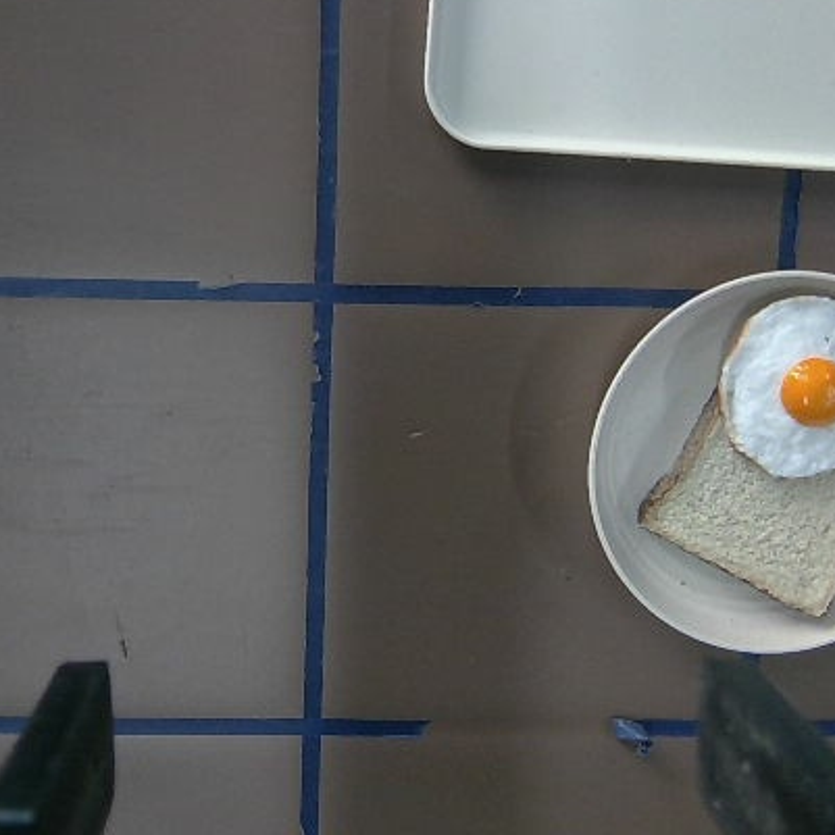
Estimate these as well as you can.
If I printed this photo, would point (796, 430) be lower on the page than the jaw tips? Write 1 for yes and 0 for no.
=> 0
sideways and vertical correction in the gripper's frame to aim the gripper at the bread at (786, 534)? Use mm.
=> right: 225 mm / down: 81 mm
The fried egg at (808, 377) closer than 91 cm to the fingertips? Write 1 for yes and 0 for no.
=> 1
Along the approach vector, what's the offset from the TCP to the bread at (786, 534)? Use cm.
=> 33.3 cm
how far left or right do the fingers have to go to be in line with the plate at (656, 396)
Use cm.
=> right: 15.9 cm
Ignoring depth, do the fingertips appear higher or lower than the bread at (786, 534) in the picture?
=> lower
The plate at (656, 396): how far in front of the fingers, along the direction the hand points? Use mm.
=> 343 mm
